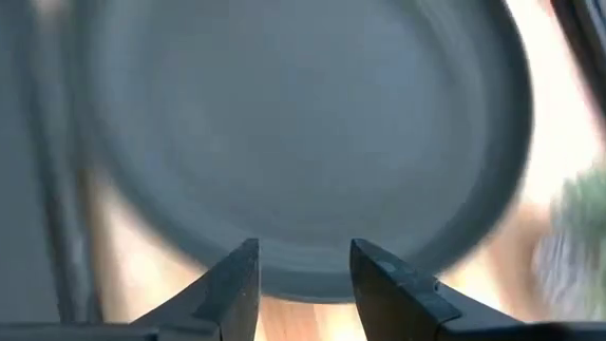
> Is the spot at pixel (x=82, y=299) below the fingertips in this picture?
yes
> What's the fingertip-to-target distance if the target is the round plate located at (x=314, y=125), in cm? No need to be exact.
11
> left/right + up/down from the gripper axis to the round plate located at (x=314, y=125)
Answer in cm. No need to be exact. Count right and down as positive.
(1, -2)
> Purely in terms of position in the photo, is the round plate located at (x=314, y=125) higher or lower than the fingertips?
higher
